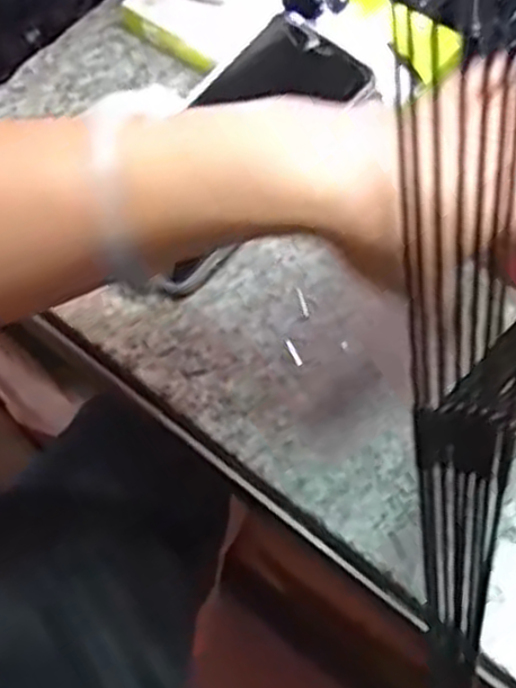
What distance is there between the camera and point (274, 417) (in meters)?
0.419

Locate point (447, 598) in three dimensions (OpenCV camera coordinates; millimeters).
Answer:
(70, 94, 310)

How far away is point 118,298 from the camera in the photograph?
46.1cm

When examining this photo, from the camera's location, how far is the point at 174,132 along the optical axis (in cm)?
30.1

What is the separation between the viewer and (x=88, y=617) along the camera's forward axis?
550 millimetres

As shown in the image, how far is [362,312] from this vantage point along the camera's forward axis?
0.441 metres

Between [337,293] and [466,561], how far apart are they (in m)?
0.180

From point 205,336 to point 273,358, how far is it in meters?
0.037

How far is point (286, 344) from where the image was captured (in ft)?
1.433

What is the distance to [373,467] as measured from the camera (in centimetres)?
40.3

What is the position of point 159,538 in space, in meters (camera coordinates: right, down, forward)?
(-0.061, 0.125, 0.560)

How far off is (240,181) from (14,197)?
7.3 centimetres

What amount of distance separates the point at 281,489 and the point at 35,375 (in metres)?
0.647

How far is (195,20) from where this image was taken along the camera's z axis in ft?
1.759

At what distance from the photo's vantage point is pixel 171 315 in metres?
0.451

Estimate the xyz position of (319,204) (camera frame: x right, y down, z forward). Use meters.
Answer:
(0.021, -0.045, 0.291)
